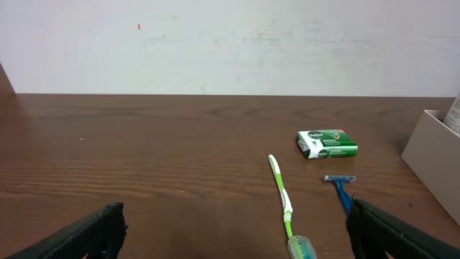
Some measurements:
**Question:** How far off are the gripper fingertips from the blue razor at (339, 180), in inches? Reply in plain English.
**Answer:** Measured at the fingertips, my distance to the blue razor at (339, 180) is 11.5in.

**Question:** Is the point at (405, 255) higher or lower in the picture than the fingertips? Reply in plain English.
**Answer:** The point at (405, 255) is lower in the picture.

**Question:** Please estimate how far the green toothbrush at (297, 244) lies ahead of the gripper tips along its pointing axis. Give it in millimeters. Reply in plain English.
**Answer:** The along-axis distance from the fingertips to the green toothbrush at (297, 244) works out to 99mm.

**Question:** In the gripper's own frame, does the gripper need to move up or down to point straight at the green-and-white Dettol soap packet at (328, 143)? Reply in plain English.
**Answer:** For pointing at the green-and-white Dettol soap packet at (328, 143), the required vertical shift in the gripper's frame is down.

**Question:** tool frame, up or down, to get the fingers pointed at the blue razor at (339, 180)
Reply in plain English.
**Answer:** For pointing at the blue razor at (339, 180), the required vertical shift in the gripper's frame is down.

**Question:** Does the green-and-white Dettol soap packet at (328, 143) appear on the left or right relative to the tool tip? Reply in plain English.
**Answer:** Compared with the jaws, the green-and-white Dettol soap packet at (328, 143) is off to the right.

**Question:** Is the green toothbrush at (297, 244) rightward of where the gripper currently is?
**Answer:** Yes.

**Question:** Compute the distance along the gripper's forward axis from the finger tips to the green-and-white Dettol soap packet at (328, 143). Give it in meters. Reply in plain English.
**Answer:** Depth-wise, along the approach, the green-and-white Dettol soap packet at (328, 143) lies in front of the fingers by 0.266m.

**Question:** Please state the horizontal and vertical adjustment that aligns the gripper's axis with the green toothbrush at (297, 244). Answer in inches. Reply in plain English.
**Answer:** The alignment correction needed for the green toothbrush at (297, 244) in the gripper's frame is 2.8in right and 5.8in down.

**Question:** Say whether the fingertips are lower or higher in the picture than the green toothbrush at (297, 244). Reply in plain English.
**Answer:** In the picture, the fingertips appear higher than the green toothbrush at (297, 244).

